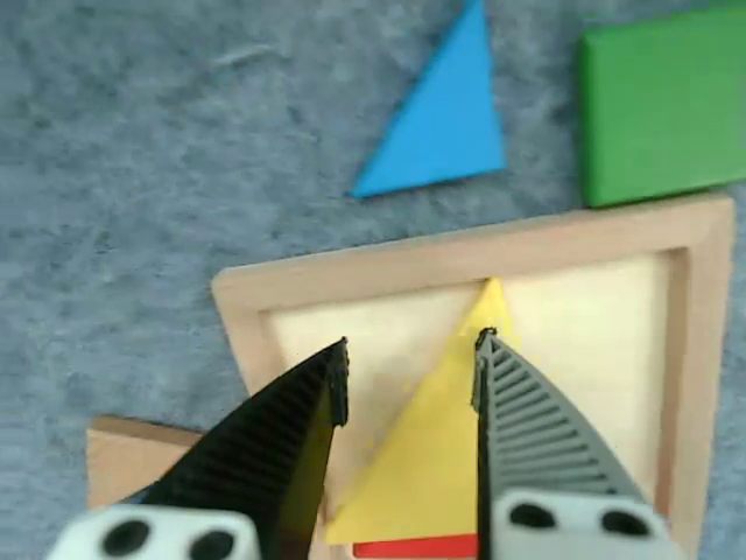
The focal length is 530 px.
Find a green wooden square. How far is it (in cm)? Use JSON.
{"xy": [664, 105], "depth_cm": 10.6}
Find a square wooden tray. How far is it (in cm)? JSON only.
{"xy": [466, 250], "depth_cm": 12.2}
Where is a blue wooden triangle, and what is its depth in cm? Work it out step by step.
Pixel: (443, 111)
Edge pixels: (410, 94), (503, 150)
Size in the image = √((503 - 410)² + (150 - 94)²) = 109 px
Actual size ≈ 2.3 cm
Distance = focal length · actual size / size in the image = 530 · 2.3 / 109 = 11.2 cm
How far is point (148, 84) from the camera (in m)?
0.116
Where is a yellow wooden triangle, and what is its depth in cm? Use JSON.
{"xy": [437, 461], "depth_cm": 14.8}
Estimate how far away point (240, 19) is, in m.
0.111
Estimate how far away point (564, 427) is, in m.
0.092
